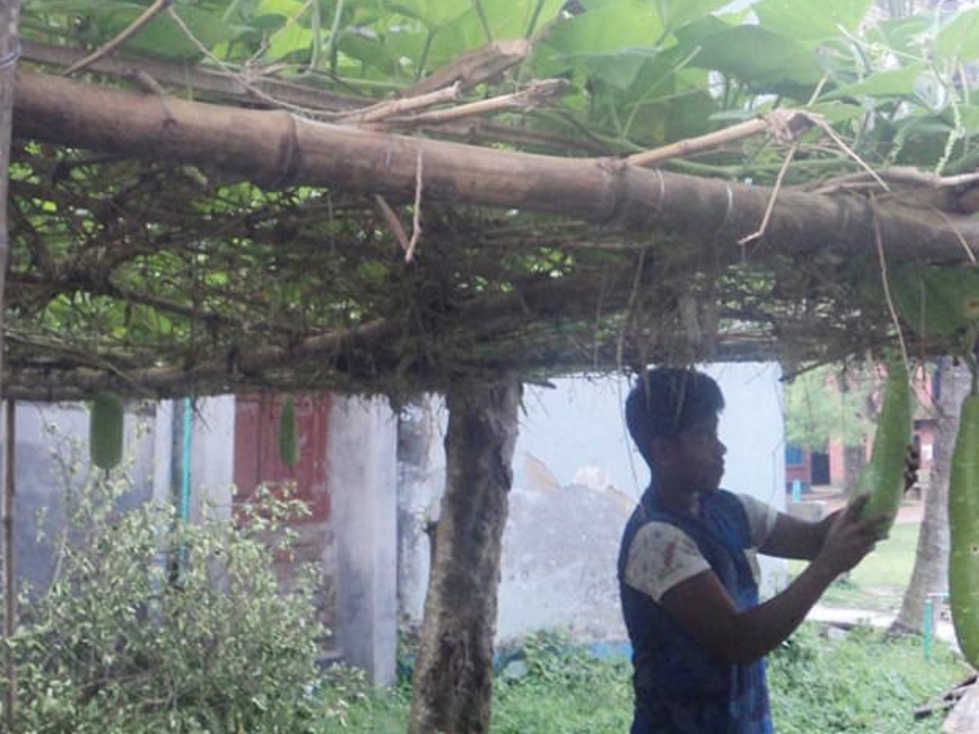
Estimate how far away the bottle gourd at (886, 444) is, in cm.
259.0
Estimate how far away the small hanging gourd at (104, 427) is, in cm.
382.6
